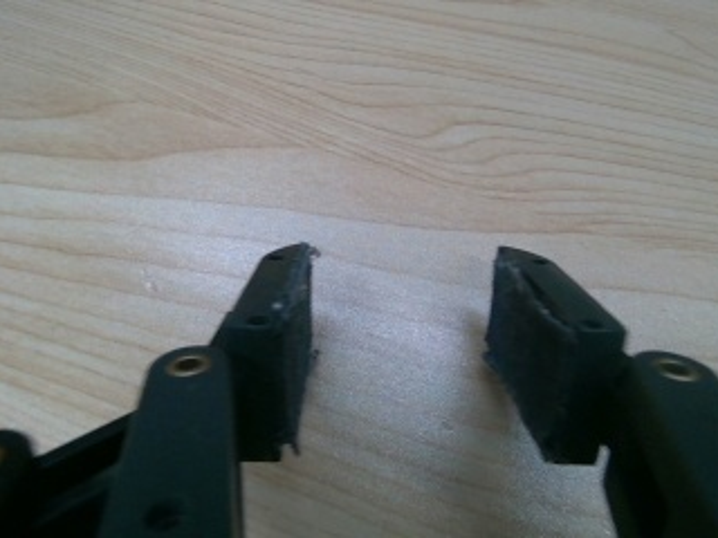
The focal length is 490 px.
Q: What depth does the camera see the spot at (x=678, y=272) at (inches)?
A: roughly 4.7 in
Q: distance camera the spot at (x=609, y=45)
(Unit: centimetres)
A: roughly 16.2 cm
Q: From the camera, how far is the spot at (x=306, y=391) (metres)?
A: roughly 0.101 m
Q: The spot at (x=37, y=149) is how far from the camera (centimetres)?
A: roughly 13.8 cm
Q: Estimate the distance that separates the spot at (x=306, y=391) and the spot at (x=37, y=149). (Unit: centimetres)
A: roughly 10.7 cm
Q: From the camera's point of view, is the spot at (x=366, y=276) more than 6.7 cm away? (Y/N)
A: Y
